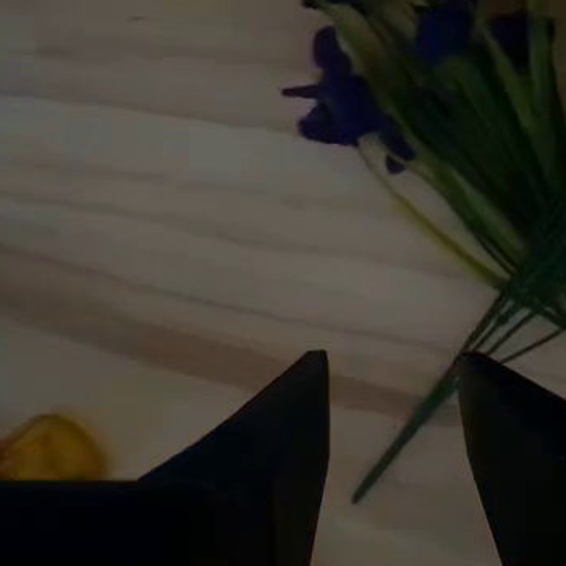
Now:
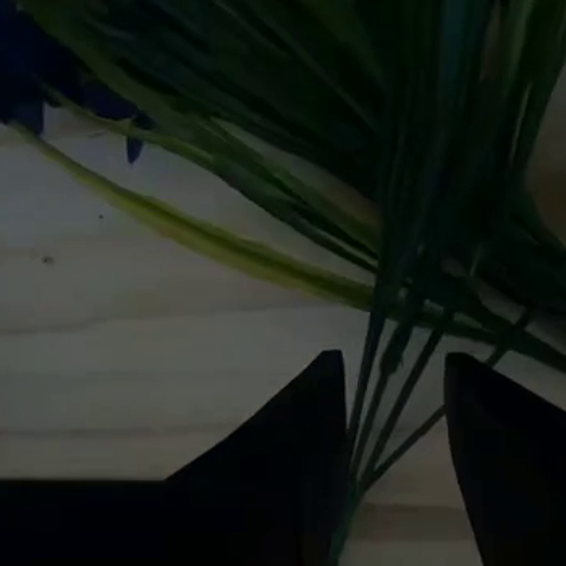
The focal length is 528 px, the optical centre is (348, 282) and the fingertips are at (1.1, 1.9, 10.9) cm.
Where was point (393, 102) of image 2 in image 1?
[558, 194]
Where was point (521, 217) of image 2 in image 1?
out of view
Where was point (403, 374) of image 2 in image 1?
[507, 327]
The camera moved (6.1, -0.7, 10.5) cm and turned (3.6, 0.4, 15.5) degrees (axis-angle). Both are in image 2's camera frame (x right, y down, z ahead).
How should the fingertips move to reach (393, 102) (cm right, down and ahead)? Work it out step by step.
Same point in image 1: (558, 194)
Lens distortion: small
Corrected for the turn = (558, 194) rotated by (-3.6, -0.4, -15.5) degrees = (525, 176)
Shift in x = 525 − 393 = 132 px
Pixels from centre = 525 − 348 = 177 px
Depth = (focal length × move right − pixels from centre × move ahead) ÷ shift = (528 × 6.1 − 177 × 10.5) ÷ 132 = (3220.8 − 1858.5) ÷ 132 = 1362.3 ÷ 132 = 10.3 cm
Right of the camera = (x − centre x) × depth ÷ focal length = (393 − 348) × 10.3 ÷ 528 = 0.9 cm
Down from the camera = (y − centre y) × depth ÷ focal length = (102 − 282) × 10.3 ÷ 528 = -3.5 cm
Offset = (right, down, depth) − fingertips = (0.9, -3.5, 10.3) − (1.1, 1.9, 10.9) = (-0.2, -5.4, -0.6) cm
Would the fingertips close on that exact spot? no
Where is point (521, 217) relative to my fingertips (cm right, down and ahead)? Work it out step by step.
Same point in image 1: out of view, so can't triangulate
Depth by eye ≈ 10.7 cm
Right of the camera = (x − centre x) × depth ÷ focal length = (521 − 348) × 10.7 ÷ 528 = 3.5 cm
Down from the camera = (y − centre y) × depth ÷ focal length = (217 − 282) × 10.7 ÷ 528 = -1.3 cm
Offset = (right, down, depth) − fingertips = (3.5, -1.3, 10.7) − (1.1, 1.9, 10.9) = (2.4, -3.2, -0.2) cm
Would the fingertips close on that exact spot? no
